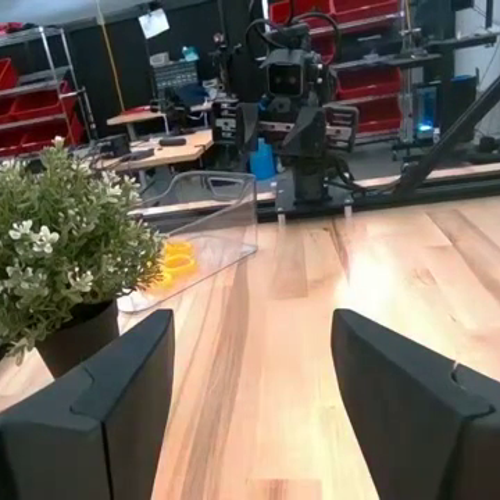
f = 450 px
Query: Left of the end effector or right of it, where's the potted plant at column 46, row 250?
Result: Left.
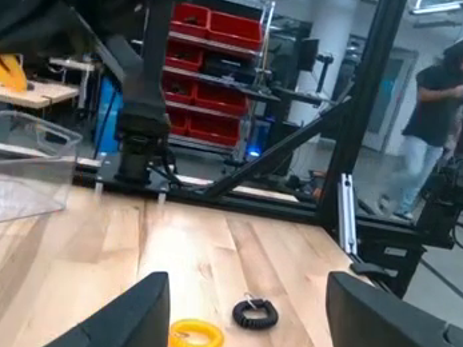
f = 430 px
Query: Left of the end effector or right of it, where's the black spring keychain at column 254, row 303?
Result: Right.
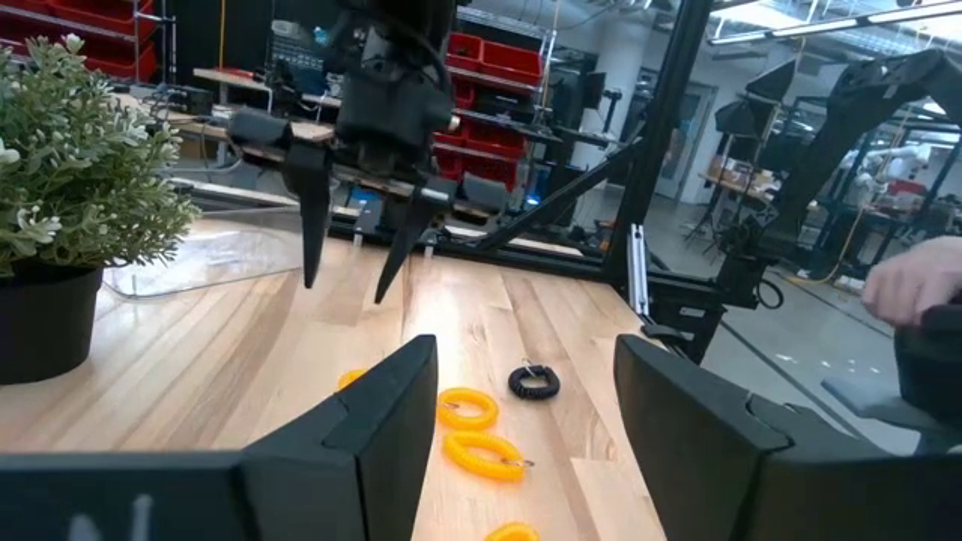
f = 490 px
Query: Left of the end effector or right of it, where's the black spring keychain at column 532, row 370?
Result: Right.
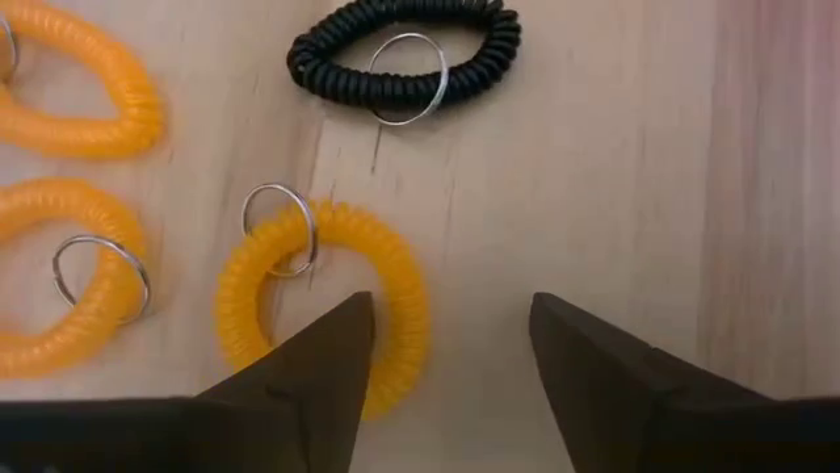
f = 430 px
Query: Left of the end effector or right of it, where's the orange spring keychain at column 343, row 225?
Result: Left.
